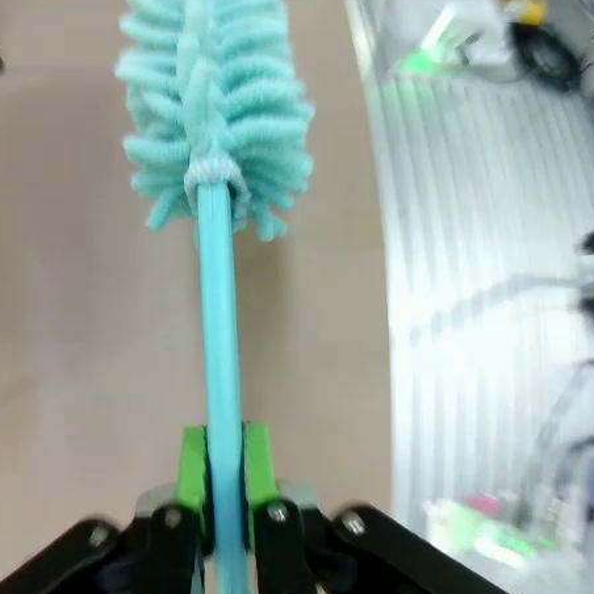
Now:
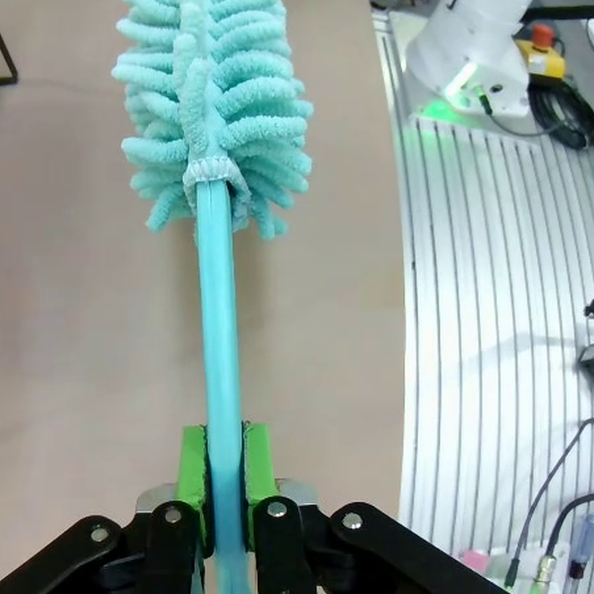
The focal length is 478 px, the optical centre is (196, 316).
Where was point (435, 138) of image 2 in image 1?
[414, 92]
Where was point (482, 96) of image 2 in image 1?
[458, 48]
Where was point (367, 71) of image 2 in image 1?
[334, 29]
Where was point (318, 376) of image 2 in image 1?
[301, 318]
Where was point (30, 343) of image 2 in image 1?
[27, 308]
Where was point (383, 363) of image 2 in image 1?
[364, 302]
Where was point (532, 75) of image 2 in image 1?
[508, 24]
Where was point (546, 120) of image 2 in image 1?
[525, 67]
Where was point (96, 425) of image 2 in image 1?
[92, 378]
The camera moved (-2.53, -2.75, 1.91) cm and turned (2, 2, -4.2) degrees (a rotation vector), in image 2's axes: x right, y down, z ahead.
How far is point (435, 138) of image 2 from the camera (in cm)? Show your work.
Match in image 1: (414, 92)
Lens distortion: too large to triangulate
Depth ≈ 59.3 cm
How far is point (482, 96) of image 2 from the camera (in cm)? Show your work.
Match in image 1: (458, 48)
Lens distortion: too large to triangulate
Depth ≈ 55.8 cm
